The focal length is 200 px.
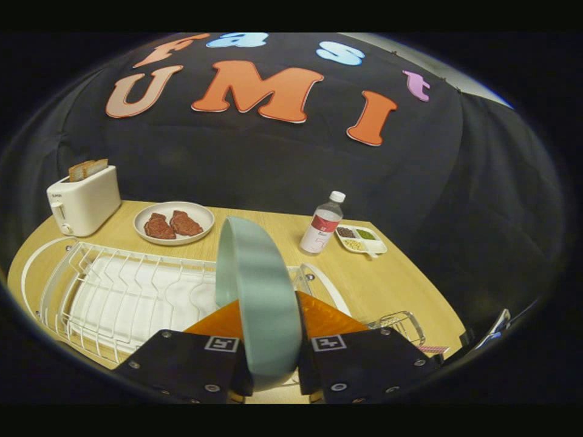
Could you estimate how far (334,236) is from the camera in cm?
58.5

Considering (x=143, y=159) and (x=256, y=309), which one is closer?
(x=256, y=309)

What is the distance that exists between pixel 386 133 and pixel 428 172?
0.983ft

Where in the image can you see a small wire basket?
(401, 325)

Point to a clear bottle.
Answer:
[322,223]

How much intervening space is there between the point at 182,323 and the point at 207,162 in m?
0.47

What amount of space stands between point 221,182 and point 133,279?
40.1 centimetres

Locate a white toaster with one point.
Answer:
(82, 201)

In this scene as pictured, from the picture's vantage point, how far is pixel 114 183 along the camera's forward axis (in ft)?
1.18

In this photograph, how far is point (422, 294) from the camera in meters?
0.42

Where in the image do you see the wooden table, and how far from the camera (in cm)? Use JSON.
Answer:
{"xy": [386, 279], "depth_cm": 44.3}

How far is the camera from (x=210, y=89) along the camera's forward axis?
0.39 metres

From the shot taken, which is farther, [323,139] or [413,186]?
[413,186]

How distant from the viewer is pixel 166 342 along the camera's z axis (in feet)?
0.18

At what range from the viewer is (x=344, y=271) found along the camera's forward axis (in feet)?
1.44

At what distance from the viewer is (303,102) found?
46.2cm

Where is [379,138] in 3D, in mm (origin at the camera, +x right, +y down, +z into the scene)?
(301, -307, 569)

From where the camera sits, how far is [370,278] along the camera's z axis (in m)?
0.44

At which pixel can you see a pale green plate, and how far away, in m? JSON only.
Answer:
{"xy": [259, 291], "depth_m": 0.085}

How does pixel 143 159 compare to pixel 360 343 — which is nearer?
pixel 360 343

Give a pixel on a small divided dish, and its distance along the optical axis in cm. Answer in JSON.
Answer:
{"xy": [362, 238], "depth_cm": 56.9}

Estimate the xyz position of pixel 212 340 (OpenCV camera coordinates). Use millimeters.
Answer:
(-32, 59, 64)

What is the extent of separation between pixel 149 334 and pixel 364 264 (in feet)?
1.62
